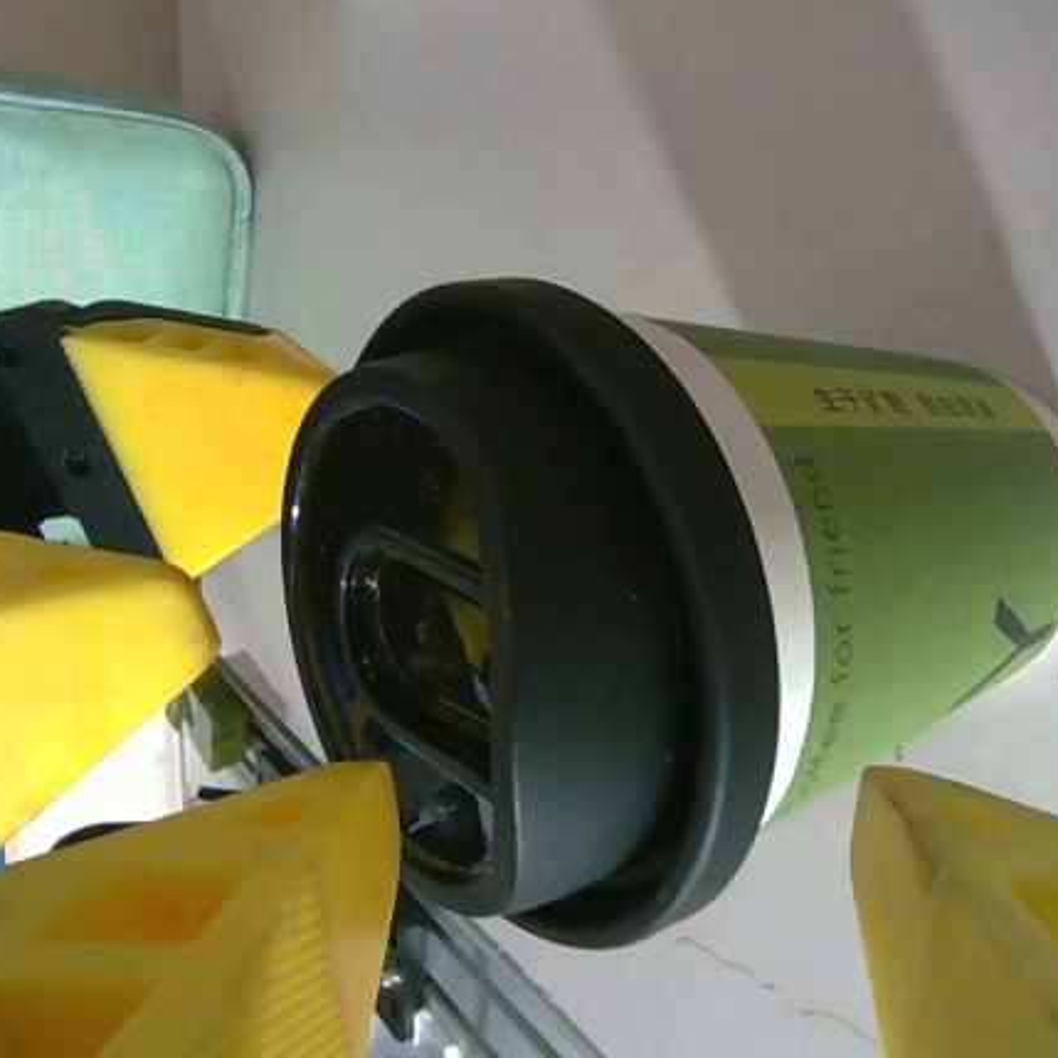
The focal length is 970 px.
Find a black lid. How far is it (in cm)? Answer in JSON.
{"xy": [580, 773], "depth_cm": 9.9}
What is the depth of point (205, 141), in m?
0.497
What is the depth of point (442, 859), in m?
0.122
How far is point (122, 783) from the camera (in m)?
0.741
